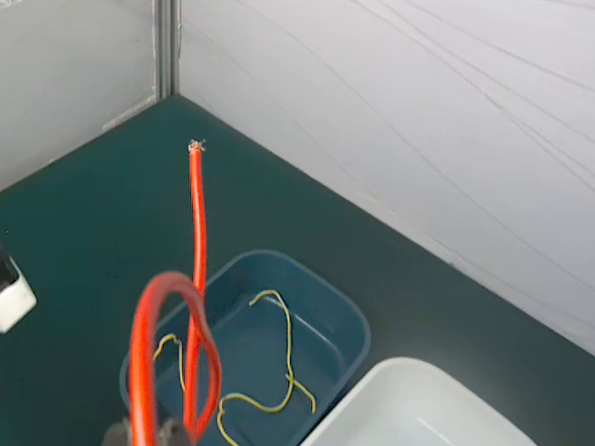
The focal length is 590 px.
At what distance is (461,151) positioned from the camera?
2.482 ft

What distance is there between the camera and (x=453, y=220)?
32.09 inches

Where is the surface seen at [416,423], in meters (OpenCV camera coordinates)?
(0.104, 0.176, 0.662)

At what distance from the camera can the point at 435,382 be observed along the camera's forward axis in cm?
63.8

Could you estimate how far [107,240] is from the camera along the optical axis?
763mm

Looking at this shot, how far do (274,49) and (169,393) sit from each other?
461mm

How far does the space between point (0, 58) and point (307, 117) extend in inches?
17.41

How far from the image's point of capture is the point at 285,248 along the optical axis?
807 millimetres

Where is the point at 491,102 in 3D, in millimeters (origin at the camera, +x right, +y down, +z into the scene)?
(199, -129, 703)

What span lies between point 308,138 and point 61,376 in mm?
464

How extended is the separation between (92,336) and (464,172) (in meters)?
0.469

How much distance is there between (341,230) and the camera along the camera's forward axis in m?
0.846

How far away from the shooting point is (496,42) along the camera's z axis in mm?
664

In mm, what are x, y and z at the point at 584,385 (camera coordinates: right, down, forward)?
(279, 147, 740)

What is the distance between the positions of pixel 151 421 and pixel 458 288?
2.446 ft

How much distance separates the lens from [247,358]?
67.9 centimetres

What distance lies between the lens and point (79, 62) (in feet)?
2.746

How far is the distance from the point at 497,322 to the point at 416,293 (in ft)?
0.282
